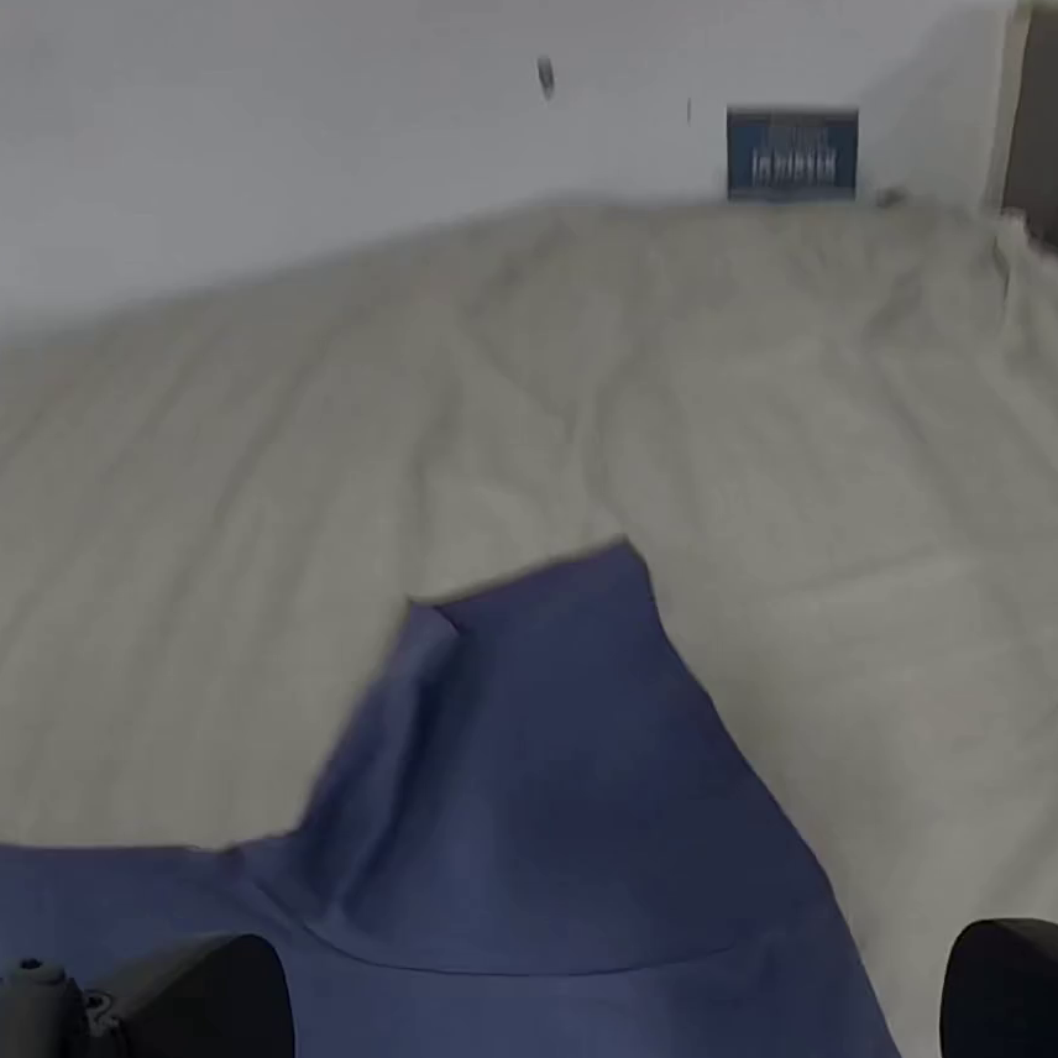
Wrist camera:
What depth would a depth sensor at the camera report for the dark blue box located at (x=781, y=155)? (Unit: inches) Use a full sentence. The camera sees the dark blue box located at (x=781, y=155) at a depth of 30.7 in.
